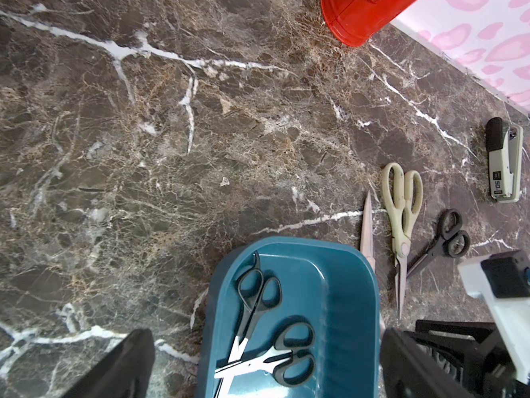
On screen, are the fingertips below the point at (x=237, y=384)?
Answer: no
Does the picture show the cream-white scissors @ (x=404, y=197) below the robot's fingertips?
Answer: no
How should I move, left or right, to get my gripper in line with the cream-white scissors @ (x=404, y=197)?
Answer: right
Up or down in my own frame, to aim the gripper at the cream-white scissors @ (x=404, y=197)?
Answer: down
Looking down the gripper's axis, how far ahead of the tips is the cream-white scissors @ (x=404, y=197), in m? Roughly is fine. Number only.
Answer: 0.28
